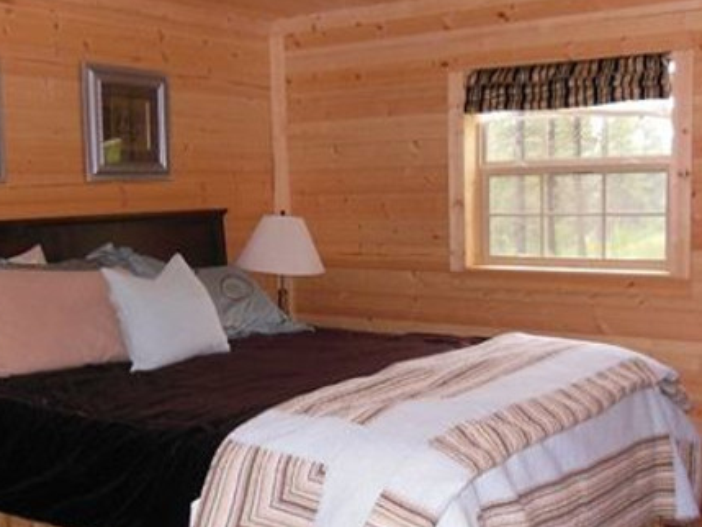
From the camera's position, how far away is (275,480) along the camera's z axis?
7.46 feet

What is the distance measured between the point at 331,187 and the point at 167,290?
1.79 m

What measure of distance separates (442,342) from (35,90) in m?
1.97

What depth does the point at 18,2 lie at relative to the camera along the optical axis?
3.80m

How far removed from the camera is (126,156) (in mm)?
4294

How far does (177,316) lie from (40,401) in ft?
2.22

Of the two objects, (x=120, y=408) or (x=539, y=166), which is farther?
(x=539, y=166)

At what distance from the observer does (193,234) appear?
452 cm

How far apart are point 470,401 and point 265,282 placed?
272 cm

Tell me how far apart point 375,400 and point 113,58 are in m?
2.39

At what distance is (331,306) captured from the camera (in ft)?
17.0

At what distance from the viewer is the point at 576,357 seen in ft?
10.3

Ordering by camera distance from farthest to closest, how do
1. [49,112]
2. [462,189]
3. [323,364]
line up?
[462,189] → [49,112] → [323,364]

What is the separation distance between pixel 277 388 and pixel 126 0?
7.38ft

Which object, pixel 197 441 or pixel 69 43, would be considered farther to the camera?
pixel 69 43

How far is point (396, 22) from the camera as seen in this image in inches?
188

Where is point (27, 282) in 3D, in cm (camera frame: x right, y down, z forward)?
(-115, 7, 329)

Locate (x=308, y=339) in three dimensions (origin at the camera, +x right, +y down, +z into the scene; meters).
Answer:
(-0.17, 0.31, 3.82)

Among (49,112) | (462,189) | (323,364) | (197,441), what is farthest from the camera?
(462,189)

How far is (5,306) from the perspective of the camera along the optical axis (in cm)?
319

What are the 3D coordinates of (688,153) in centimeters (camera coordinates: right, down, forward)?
(140, -46, 405)

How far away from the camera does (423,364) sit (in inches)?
122

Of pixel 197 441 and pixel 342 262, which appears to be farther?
pixel 342 262
